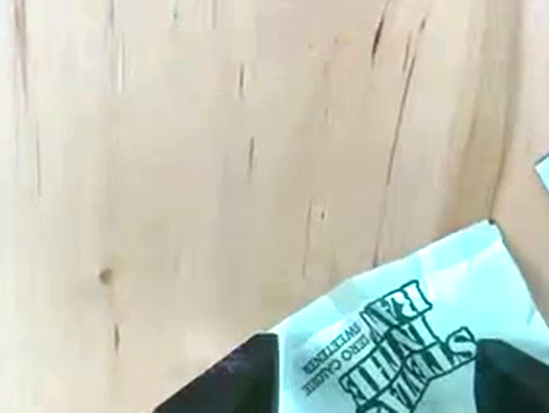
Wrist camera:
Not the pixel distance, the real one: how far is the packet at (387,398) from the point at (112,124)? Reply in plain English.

Looks like 2.8 inches.

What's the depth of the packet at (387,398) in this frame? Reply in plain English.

Close to 4.6 inches.

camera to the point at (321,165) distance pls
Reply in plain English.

The depth is 4.5 inches.

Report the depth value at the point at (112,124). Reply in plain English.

Its depth is about 4.5 inches.

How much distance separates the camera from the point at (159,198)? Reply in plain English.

Around 4.6 inches.

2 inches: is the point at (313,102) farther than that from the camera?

Yes

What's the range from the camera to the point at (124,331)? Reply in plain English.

Close to 4.8 inches.

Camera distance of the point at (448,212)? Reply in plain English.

4.6 inches, roughly.

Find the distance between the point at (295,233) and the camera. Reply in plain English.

Close to 4.7 inches.

